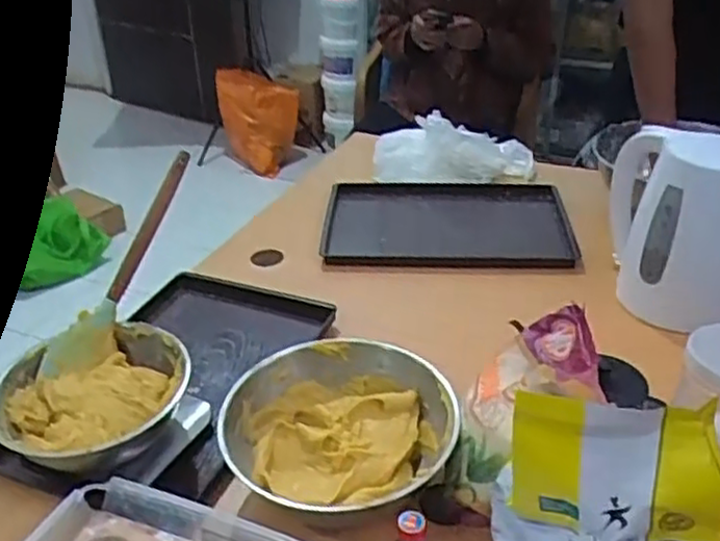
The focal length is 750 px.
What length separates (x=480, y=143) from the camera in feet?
4.158

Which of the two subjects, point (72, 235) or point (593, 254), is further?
point (72, 235)

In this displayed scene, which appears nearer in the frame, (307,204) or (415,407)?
(415,407)

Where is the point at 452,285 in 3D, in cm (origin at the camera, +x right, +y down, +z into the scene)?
(12.7, 2.1, 103.2)

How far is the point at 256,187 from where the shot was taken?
293.2 centimetres

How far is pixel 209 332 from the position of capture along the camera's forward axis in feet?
3.331

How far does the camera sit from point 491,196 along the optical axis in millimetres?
1237

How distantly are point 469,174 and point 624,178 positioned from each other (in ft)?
1.033

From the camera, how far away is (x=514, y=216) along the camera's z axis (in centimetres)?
120.8

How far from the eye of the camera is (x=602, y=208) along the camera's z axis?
113.9 centimetres

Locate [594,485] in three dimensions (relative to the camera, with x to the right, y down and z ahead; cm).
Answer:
(17.4, 15.9, 55.6)

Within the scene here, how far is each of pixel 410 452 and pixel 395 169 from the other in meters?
0.700

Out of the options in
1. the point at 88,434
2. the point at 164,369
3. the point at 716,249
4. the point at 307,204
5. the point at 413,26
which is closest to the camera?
the point at 88,434

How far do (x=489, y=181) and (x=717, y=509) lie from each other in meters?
0.801

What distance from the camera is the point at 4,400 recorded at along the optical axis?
756mm

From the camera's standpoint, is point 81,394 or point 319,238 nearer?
point 81,394

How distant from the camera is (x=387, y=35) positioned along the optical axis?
2.256 m

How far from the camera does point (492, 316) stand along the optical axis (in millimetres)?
1023

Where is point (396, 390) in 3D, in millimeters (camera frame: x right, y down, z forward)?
(39, 125, 783)

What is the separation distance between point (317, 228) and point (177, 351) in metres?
0.440

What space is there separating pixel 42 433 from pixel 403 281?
1.670 feet

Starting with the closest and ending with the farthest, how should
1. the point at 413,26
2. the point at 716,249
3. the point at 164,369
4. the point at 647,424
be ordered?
the point at 647,424 → the point at 164,369 → the point at 716,249 → the point at 413,26

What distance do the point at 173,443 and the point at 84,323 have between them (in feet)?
0.533
